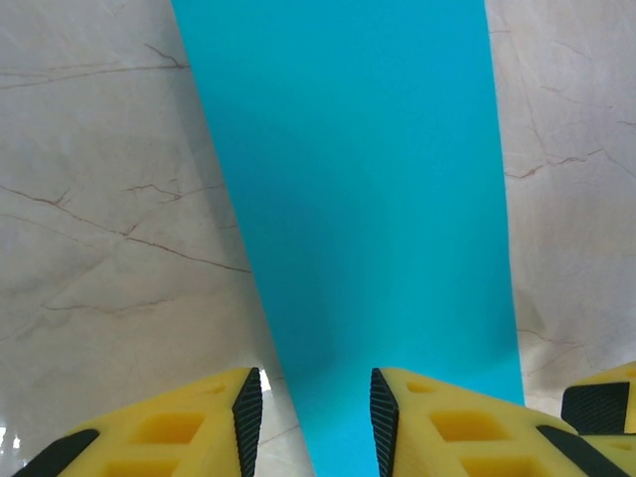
Prompt: Distance of the point at 343,169 relative to the point at 576,358, in centimeters? Number only.
Response: 14.9

Prompt: From this vantage point, how far off is the point at 441,279, in centimeters? Number only.
Response: 13.0

Prompt: In this picture, how far from the camera is the point at 350,209, in centimeters? Number only.
Response: 11.1

Prompt: What is the depth value of the point at 343,169, in centimeters? Number only.
Response: 10.8

Prompt: The point at 576,358 vs the point at 529,130: is the first one nearer the camera?
Response: no

